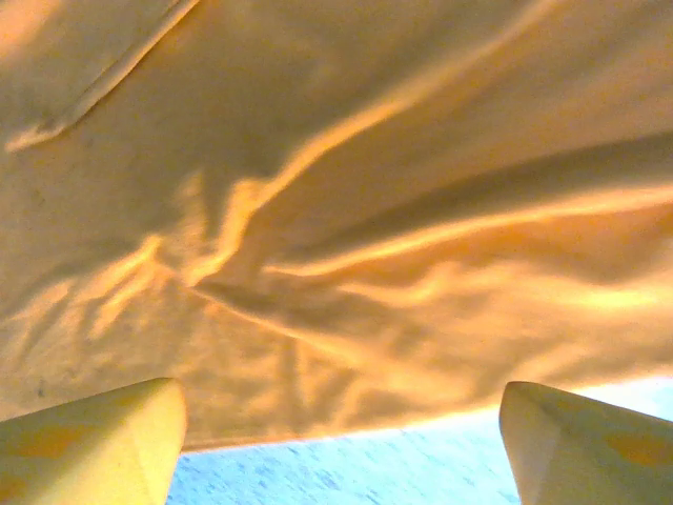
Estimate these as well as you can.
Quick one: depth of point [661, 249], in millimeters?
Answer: 171 mm
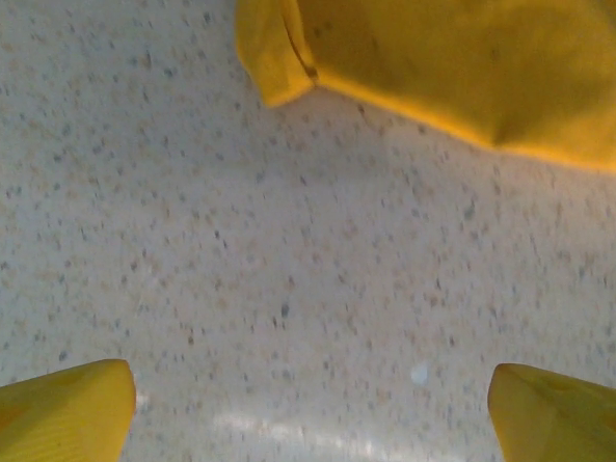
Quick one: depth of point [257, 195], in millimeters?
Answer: 163 mm
